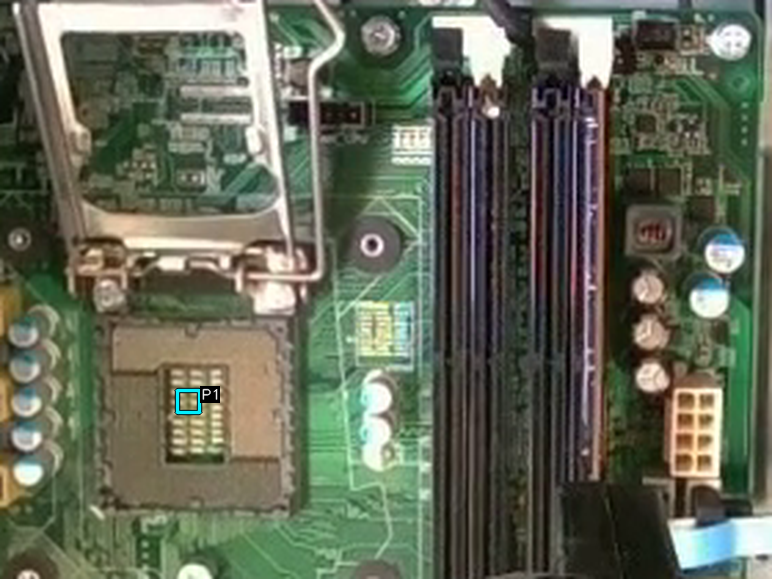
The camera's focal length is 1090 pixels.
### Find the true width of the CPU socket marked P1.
It measures about 4.0 centimetres.

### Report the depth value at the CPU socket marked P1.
The CPU socket marked P1 sits about 23.0 centimetres away.

